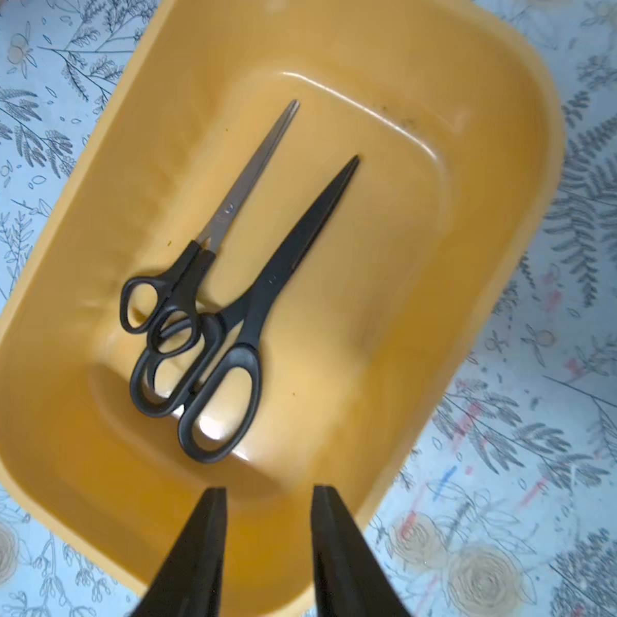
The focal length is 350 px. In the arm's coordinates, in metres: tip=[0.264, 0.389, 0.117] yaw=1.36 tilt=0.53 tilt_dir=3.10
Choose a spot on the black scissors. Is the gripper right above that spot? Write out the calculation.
Black scissors: at (247, 311)
Going straight down, the gripper lands at: (288, 415)
Gap right in the picture ≈ -0.022 m
Gap up in the picture ≈ 0.054 m
Picture right, in the arm's axes = (cos(yaw), sin(yaw)) = (cos(1.36), sin(1.36)) = (0.209, 0.978)
Picture up, in the arm's axes = (-sin(yaw), cos(yaw)) = (-0.978, 0.209)
Move = gap right * picture right + gap up * picture up = -0.022 * (0.209, 0.978) + 0.054 * (-0.978, 0.209) = (-0.057, -0.010) m
Target = tip + move = (0.264, 0.389) + (-0.057, -0.010) = (0.207, 0.379) m
Distance to move = sqrt((-0.057)^2 + (-0.010)^2) = 0.058 m
Lined up (within 0.02 m)? 0.058 >= 0.02, so no
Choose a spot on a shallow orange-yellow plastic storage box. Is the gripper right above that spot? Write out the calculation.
Shallow orange-yellow plastic storage box: at (422, 88)
Going straight down, the gripper lands at: (288, 415)
Gap right in the picture ≈ 0.067 m
Gap up in the picture ≈ 0.156 m
Picture right, in the arm's axes = (cos(yaw), sin(yaw)) = (cos(1.36), sin(1.36)) = (0.209, 0.978)
Picture up, in the arm's axes = (-sin(yaw), cos(yaw)) = (-0.978, 0.209)
Move = gap right * picture right + gap up * picture up = 0.067 * (0.209, 0.978) + 0.156 * (-0.978, 0.209) = (-0.139, 0.098) m
Target = tip + move = (0.264, 0.389) + (-0.139, 0.098) = (0.125, 0.487) m
Distance to move = sqrt((-0.139)^2 + 0.098^2) = 0.170 m
Lined up (within 0.02 m)? 0.170 >= 0.02, so no
